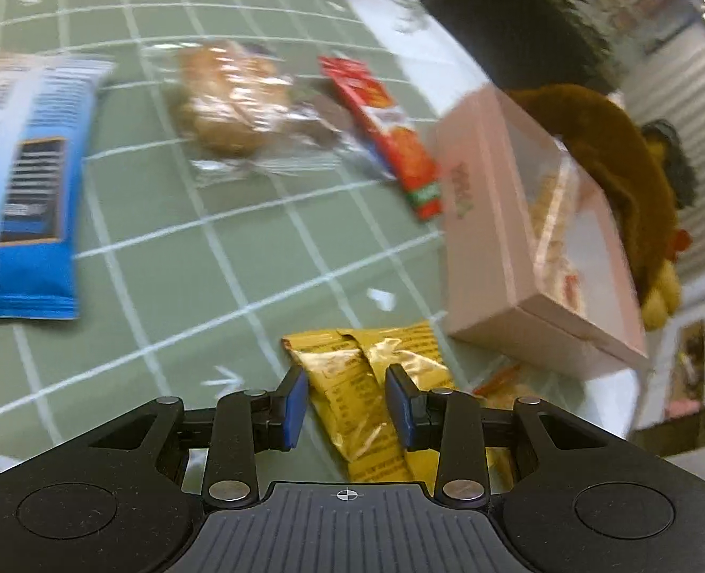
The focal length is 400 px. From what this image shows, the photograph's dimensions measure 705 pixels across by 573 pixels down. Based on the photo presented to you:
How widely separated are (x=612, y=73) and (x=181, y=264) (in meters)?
2.17

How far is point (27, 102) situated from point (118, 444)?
0.554ft

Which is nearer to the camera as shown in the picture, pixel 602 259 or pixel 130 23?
pixel 130 23

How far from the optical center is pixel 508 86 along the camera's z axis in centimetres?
177.7

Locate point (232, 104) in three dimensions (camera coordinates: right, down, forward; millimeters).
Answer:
(-58, -88, 172)

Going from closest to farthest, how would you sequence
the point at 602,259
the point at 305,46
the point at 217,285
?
1. the point at 217,285
2. the point at 305,46
3. the point at 602,259

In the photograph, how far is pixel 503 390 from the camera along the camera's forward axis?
0.23 meters

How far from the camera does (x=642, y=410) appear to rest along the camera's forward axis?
2234 millimetres

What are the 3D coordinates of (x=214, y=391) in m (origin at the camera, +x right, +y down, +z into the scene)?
(-0.057, 0.043, 0.153)

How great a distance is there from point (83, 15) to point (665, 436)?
9.821ft

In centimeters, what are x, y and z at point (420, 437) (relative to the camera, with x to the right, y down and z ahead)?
(1.7, 3.8, 9.4)

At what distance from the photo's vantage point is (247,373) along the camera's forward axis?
0.540 feet

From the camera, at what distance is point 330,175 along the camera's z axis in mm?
239

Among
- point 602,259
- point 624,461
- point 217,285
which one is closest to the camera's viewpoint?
point 624,461

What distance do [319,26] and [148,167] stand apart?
23.5 centimetres

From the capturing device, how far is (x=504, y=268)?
0.699 ft

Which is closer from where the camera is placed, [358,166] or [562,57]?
[358,166]

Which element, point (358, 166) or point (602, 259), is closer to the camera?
point (358, 166)

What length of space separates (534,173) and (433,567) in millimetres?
382

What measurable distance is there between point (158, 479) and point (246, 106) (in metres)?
0.17

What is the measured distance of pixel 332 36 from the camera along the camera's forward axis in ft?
1.01

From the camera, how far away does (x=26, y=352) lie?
0.374ft

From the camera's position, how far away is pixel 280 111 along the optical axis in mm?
189
